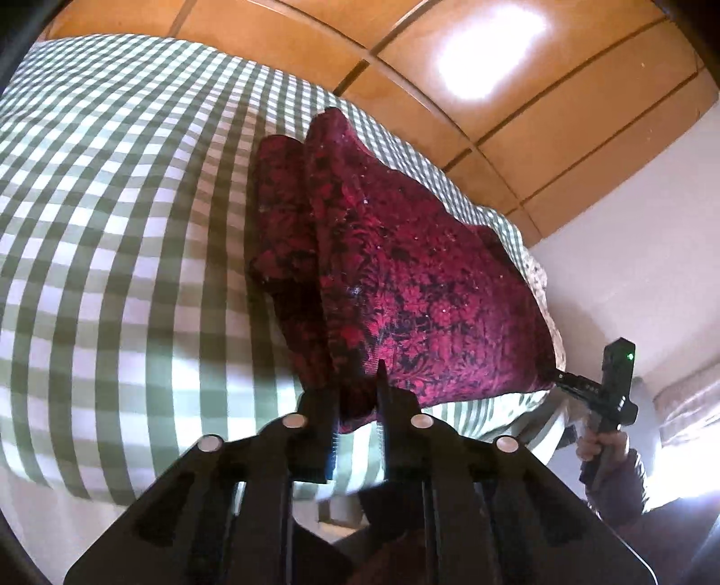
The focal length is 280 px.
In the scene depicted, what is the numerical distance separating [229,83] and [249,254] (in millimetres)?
289

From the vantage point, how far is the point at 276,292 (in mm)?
161

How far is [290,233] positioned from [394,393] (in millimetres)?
113

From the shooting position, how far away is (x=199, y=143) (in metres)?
0.177

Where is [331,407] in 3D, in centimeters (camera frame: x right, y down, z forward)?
(-0.7, 3.5, 8.3)

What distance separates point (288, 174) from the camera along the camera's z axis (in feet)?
0.618

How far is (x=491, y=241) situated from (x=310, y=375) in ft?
1.210

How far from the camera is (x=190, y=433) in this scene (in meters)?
0.106

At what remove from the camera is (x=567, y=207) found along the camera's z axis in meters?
0.887

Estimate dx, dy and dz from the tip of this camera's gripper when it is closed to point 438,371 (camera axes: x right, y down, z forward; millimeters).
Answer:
(55, 13, 42)

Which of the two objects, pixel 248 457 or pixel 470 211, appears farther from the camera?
pixel 470 211

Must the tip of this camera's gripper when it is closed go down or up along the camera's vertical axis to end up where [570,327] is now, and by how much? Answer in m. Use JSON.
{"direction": "down", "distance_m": 0.093}

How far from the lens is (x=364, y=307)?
5.14 inches

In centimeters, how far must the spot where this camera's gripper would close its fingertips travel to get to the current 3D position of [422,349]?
5.2

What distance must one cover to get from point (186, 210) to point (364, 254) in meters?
0.117

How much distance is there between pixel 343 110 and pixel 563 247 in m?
1.187

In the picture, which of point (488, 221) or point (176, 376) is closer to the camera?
point (176, 376)

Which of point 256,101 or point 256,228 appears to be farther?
point 256,101

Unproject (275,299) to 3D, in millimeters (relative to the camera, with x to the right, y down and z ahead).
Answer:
(-48, 0, 163)

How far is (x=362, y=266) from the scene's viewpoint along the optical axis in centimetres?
13.8

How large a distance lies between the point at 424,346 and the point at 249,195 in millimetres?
165

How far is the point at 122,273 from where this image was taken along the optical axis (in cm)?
10.3

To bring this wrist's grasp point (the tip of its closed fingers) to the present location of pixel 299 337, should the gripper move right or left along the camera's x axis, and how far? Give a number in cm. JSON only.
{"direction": "left", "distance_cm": 3.1}

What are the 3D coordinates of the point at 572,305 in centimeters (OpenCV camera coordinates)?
(99.2, 2.7, 96.5)

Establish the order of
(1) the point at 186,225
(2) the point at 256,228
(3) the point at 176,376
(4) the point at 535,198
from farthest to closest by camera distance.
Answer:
(4) the point at 535,198 → (2) the point at 256,228 → (1) the point at 186,225 → (3) the point at 176,376

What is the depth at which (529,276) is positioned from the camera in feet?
2.775

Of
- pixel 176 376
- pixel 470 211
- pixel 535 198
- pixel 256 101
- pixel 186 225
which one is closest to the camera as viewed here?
pixel 176 376
